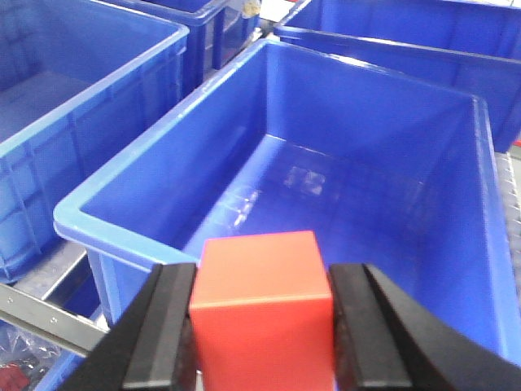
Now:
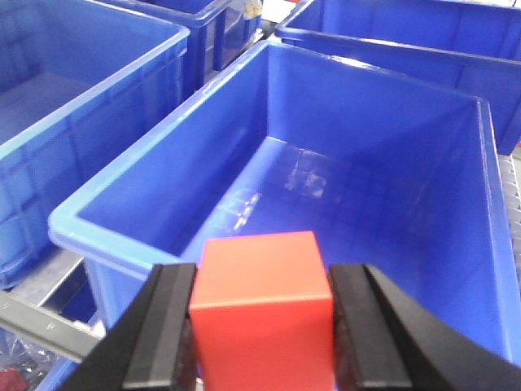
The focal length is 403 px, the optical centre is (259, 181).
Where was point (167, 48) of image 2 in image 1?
[166, 46]
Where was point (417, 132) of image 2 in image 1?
[414, 129]
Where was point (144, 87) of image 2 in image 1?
[144, 85]
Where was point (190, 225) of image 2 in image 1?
[190, 221]
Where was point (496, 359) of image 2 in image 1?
on the gripper
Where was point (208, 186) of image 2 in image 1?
[208, 183]
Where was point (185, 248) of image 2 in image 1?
[186, 243]
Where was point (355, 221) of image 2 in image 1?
[353, 218]
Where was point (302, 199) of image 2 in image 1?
[301, 196]
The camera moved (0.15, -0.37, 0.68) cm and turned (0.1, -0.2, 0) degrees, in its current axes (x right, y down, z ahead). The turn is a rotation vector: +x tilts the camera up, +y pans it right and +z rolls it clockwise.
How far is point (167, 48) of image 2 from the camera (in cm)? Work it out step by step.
In image 1: (166, 46)
Lens distortion: small
With the camera's turn undone = (166, 46) rotated by (-0.1, 0.2, 0) degrees = (168, 47)
Shift in x = 168 - 167 = 1 px, too small to triangulate
Depth by eye ≈ 58.6 cm
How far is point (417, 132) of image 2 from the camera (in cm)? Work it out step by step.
In image 1: (414, 129)
Lens distortion: small
With the camera's turn undone = (414, 129) rotated by (-0.1, 0.2, 0) degrees = (416, 130)
Shift in y = 130 - 132 = -2 px, too small to triangulate
Depth by eye ≈ 64.2 cm
